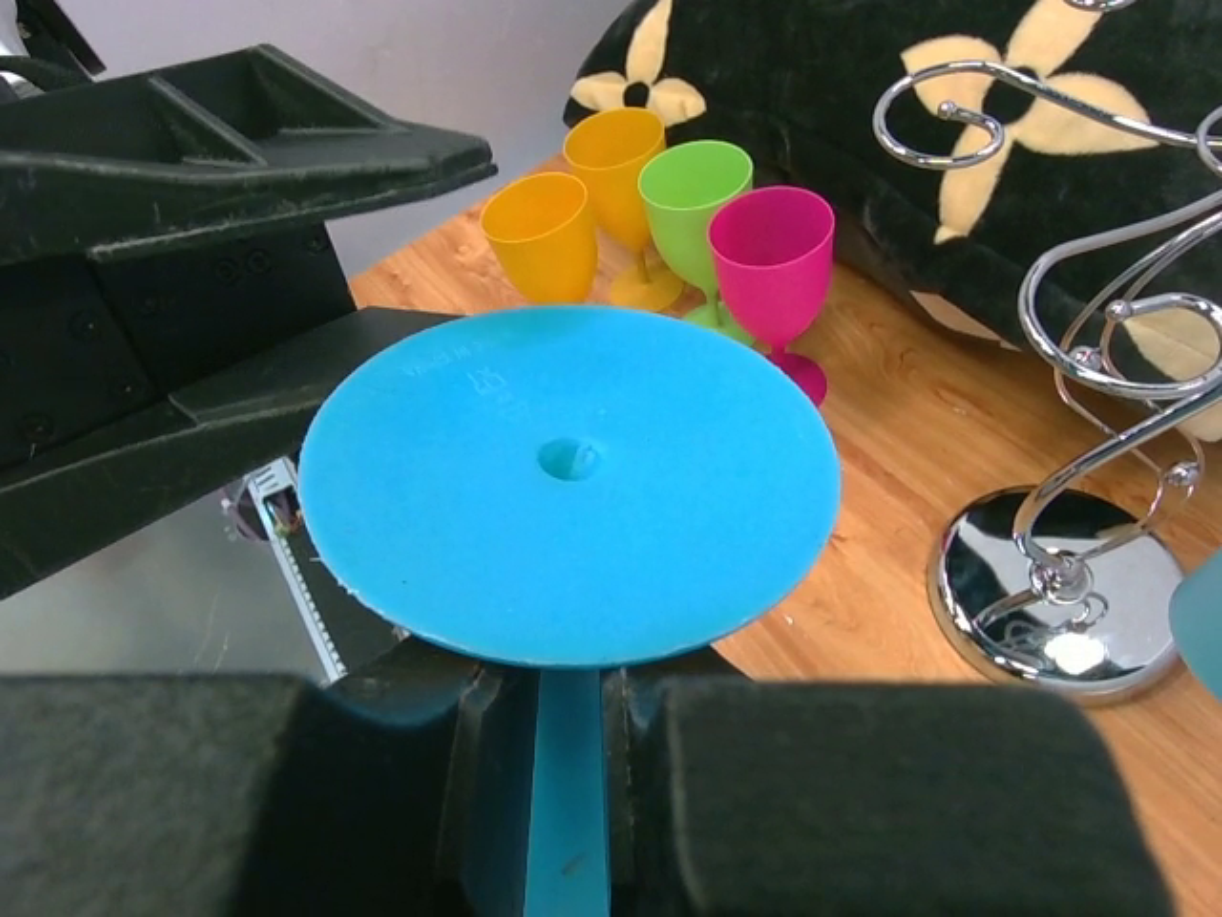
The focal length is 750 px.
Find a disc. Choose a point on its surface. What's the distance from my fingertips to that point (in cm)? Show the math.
Where the fingertips would meet: at (573, 551), depth ≈ 14.9 cm
Disc: at (562, 486), depth ≈ 10.0 cm
Ahead = object depth - fingertip depth = 10.0 - 14.9 = -4.9 cm
Right of the fingertips ≈ 0.1 cm
Down from the fingertips ≈ -1.5 cm
Total distance = √(ahead² + right² + down²) = √((-4.9)² + 0.1² + (-1.5)²) = 5.1 cm
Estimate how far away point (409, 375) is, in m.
0.113
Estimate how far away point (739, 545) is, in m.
0.094
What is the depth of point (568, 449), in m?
0.108
